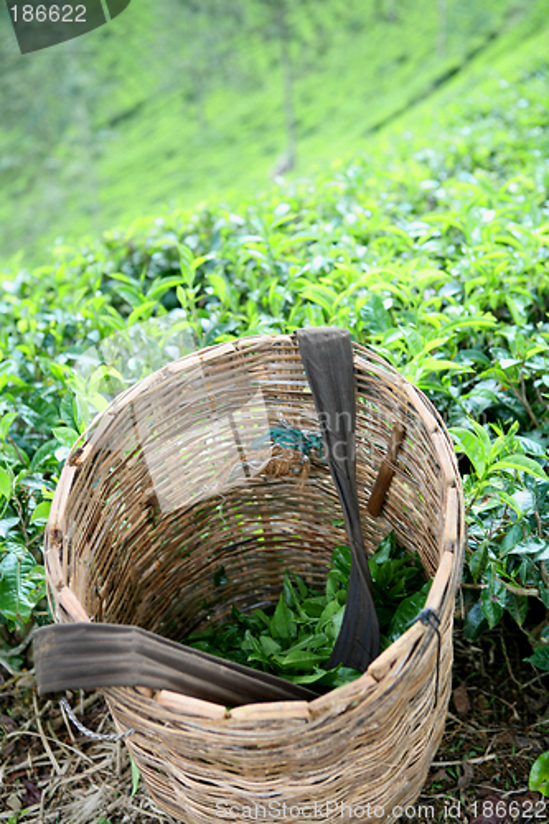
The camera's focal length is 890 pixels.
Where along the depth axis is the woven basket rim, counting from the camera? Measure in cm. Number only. 80.5
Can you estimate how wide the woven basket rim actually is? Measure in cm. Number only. 37.9
